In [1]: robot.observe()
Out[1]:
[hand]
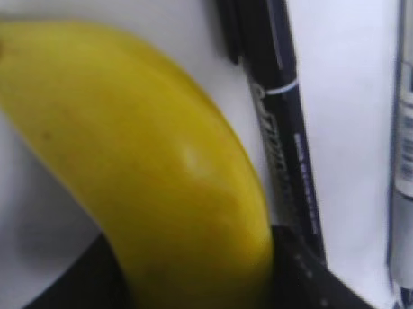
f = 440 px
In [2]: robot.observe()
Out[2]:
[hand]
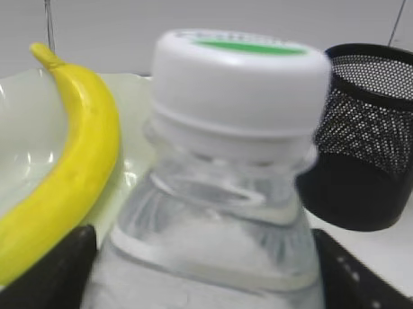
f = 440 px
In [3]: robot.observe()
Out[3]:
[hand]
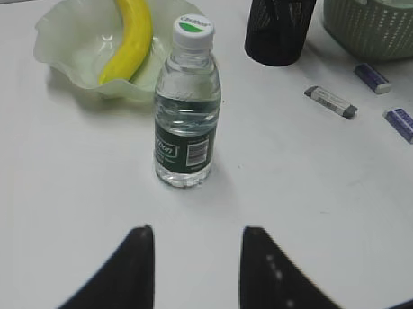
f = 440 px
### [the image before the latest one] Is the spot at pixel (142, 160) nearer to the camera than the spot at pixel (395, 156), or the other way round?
It's the spot at pixel (395, 156).

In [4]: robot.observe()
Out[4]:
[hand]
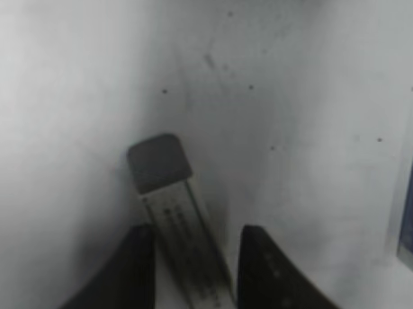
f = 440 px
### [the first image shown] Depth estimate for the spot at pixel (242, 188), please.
About 89mm from the camera.

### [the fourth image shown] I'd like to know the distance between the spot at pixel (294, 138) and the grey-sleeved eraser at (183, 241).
It's about 45mm.

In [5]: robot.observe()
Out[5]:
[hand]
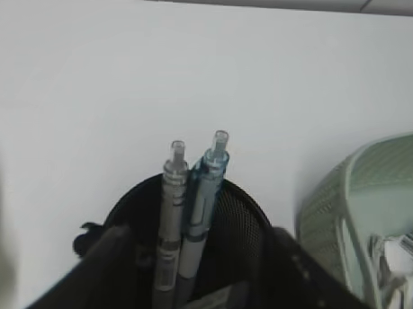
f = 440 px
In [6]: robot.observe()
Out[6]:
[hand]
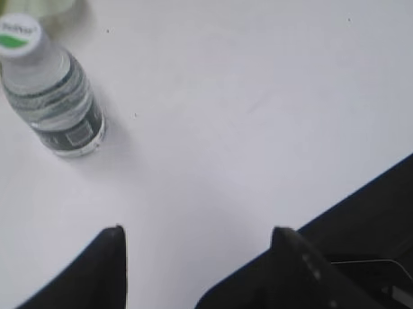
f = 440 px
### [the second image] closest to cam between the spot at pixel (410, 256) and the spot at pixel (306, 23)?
It's the spot at pixel (410, 256).

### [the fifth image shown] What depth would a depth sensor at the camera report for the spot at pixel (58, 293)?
The camera is 84mm from the spot at pixel (58, 293).

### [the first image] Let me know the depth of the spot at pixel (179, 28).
It's roughly 95mm from the lens.

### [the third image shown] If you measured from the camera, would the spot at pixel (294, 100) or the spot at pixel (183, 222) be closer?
The spot at pixel (183, 222) is the nearer one.

